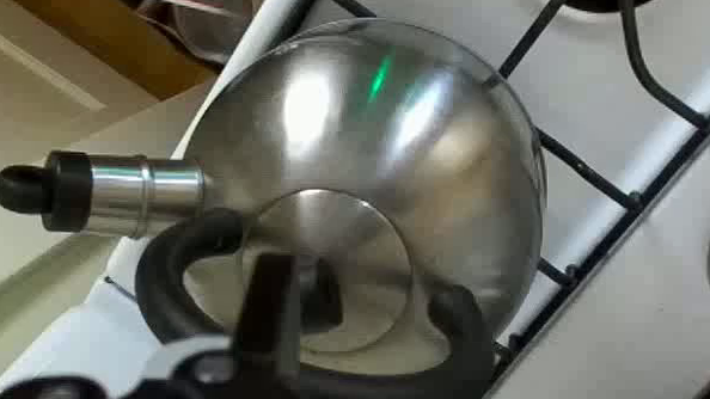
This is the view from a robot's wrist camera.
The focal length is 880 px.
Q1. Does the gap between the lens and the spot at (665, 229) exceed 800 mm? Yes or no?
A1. No.

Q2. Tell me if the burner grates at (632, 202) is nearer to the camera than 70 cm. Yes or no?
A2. Yes.

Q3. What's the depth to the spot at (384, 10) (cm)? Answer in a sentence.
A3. The range from the camera to the spot at (384, 10) is 52.0 cm.

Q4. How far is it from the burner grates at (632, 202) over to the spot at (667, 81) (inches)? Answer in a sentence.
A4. The estimated distance from the spot at (667, 81) to the burner grates at (632, 202) is 2.9 in.

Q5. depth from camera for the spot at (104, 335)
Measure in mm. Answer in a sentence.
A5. In this image, the depth of the spot at (104, 335) is roughly 607 mm.

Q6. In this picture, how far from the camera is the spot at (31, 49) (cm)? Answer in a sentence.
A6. From where the picture was taken, the spot at (31, 49) is about 138.5 cm away.

